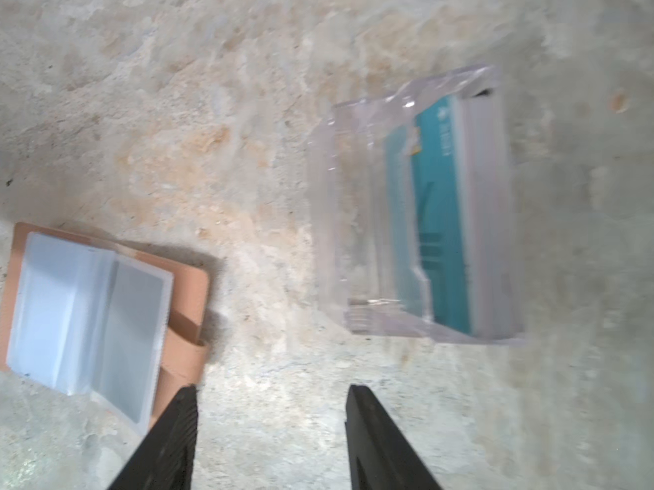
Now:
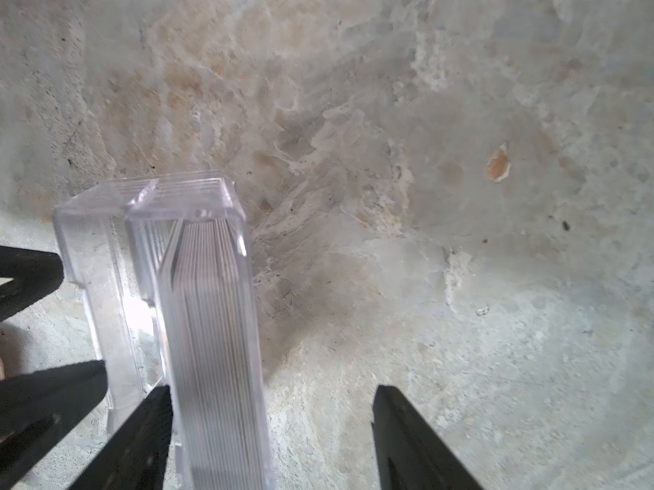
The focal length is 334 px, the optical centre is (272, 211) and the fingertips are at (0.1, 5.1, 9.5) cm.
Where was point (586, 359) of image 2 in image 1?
out of view
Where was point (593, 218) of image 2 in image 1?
out of view
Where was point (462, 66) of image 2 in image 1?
[579, 42]
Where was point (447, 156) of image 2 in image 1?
[578, 99]
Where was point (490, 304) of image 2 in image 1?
[632, 208]
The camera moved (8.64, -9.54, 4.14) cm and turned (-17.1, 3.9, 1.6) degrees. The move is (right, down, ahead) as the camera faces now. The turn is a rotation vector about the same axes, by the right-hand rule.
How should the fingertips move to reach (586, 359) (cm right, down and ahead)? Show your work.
Same point in image 1: out of view, so can't triangulate
Estimated depth ≈ 13.5 cm
Right of the camera ≈ 12.8 cm
Down from the camera ≈ 5.6 cm
Offset = (right, down, depth) - fingertips = (12.8, 5.6, 13.5) - (0.1, 5.1, 9.5) = (12.7, 0.5, 4.0) cm
Is that point where the fingertips would close? no
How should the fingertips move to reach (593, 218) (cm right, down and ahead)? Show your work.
Same point in image 1: out of view, so can't triangulate
Estimated depth ≈ 12.3 cm
Right of the camera = (x - centre x) * depth / focal length = (593 - 272) * 12.3 / 334 = 11.8 cm
Down from the camera = (y - centre y) * depth / focal length = (218 - 211) * 12.3 / 334 = 0.3 cm
Offset = (right, down, depth) - fingertips = (11.8, 0.3, 12.3) - (0.1, 5.1, 9.5) = (11.7, -4.8, 2.8) cm
Is that point where the fingertips would close? no
